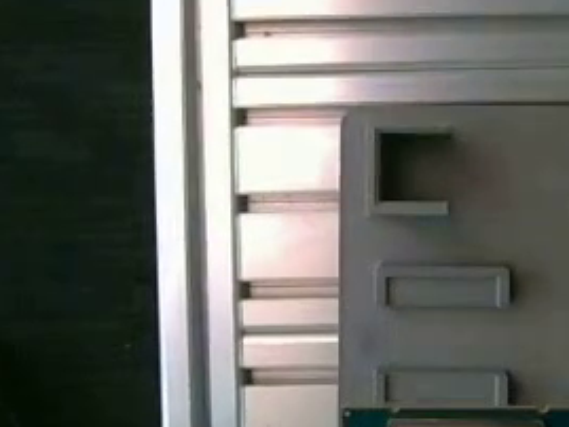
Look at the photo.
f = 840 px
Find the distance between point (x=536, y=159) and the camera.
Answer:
Looks like 14.4 inches.
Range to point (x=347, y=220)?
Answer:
Its depth is about 14.9 inches.
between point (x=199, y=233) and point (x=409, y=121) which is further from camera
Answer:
My answer is point (x=199, y=233).
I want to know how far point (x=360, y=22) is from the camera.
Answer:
I'd estimate 15.1 inches.
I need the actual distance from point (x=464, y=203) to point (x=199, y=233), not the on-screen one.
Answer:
Approximately 4.9 inches.
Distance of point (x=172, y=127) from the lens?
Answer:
Roughly 15.6 inches from the viewpoint.
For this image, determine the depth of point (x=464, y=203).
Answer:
That's 14.6 inches.
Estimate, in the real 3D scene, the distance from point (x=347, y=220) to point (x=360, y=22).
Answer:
Looks like 3.6 inches.
